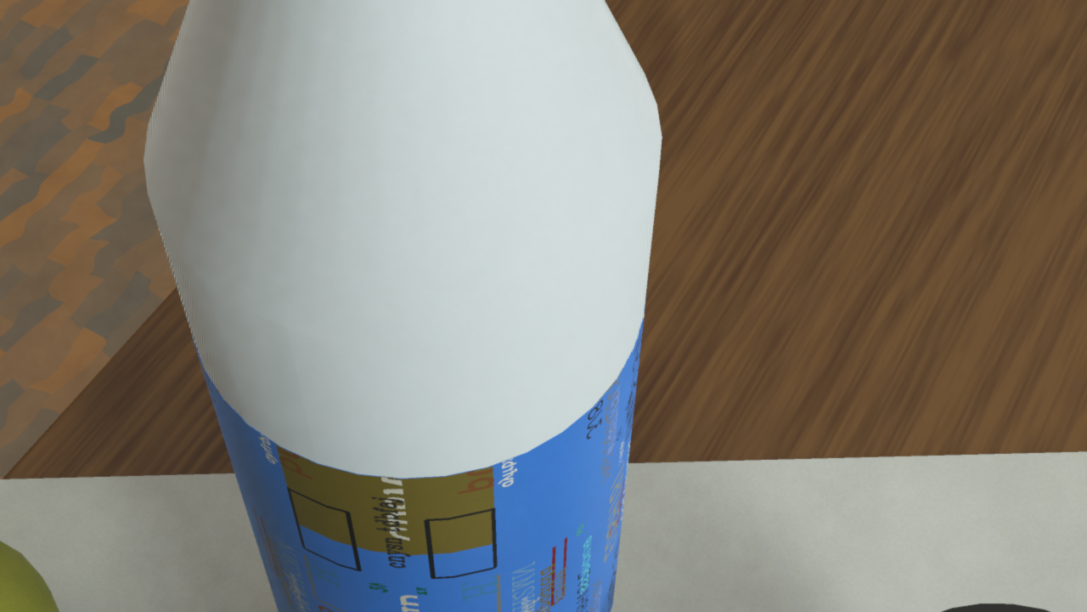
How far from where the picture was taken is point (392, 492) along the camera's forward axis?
0.23 m

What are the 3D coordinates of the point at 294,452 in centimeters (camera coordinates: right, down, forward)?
(-3.8, 2.3, 23.0)

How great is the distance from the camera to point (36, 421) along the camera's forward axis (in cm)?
150.7

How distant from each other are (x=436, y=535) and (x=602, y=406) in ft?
0.11

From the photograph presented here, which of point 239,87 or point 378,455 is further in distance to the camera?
point 378,455

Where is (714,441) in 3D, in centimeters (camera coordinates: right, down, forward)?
(4.7, 3.7, 40.7)

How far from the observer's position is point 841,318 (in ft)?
1.42

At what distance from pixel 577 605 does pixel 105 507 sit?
15.8cm

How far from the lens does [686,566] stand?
384 mm

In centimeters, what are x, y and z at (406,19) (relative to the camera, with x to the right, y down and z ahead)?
(-1.6, -3.4, 17.6)

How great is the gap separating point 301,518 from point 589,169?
8.6 centimetres

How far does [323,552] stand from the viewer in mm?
256

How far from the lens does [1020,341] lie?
1.403ft

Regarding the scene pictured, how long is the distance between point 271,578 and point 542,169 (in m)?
0.14

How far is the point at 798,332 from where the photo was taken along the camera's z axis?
1.407 feet

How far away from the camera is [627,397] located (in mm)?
253

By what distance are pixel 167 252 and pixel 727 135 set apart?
0.28 metres

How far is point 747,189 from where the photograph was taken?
46.0 centimetres

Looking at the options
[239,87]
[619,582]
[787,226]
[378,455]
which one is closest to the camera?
[239,87]

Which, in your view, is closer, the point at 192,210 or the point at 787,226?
the point at 192,210

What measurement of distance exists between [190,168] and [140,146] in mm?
1591

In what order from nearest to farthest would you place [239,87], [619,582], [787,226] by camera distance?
[239,87] < [619,582] < [787,226]
